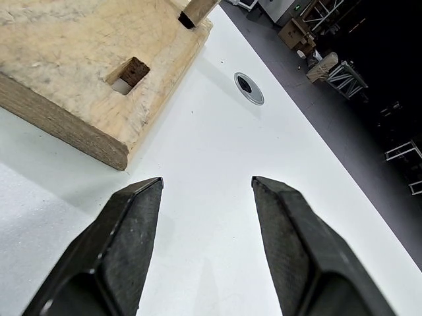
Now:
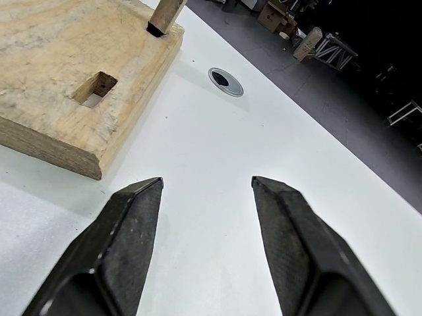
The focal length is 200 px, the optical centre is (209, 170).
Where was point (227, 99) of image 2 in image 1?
[248, 105]
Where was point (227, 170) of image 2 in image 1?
[241, 178]
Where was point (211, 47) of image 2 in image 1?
[238, 51]
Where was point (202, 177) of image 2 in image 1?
[216, 181]
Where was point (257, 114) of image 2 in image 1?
[274, 127]
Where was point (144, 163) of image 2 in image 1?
[163, 156]
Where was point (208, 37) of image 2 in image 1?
[236, 41]
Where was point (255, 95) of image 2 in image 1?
[274, 108]
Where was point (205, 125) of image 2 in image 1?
[225, 128]
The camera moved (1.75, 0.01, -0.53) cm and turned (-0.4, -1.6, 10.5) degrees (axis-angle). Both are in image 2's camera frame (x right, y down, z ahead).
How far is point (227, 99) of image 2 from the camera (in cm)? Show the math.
Same point in image 1: (248, 105)
Lens distortion: small
Without the rotation = (248, 105) rotated by (0.4, 1.6, -10.5) degrees = (241, 97)
Disparity in x = 241 − 227 = 14 px
Pixels from centre = 241 − 209 = 32 px
Depth = (focal length × move right − pixels from centre × move ahead) ÷ disparity = (200 × 1.75 − 32 × (-0.53)) ÷ 14 = (350 − (-16.96)) ÷ 14 = 366.96 ÷ 14 = 26.2 cm
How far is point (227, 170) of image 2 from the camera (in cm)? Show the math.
Same point in image 1: (241, 178)
Lens distortion: small
Without the rotation = (241, 178) rotated by (0.4, 1.6, -10.5) degrees = (248, 170)
Disparity in x = 248 − 227 = 21 px
Pixels from centre = 248 − 209 = 39 px
Depth = (focal length × move right − pixels from centre × move ahead) ÷ disparity = (200 × 1.75 − 39 × (-0.53)) ÷ 21 = (350 − (-20.67)) ÷ 21 = 370.67 ÷ 21 = 17.7 cm
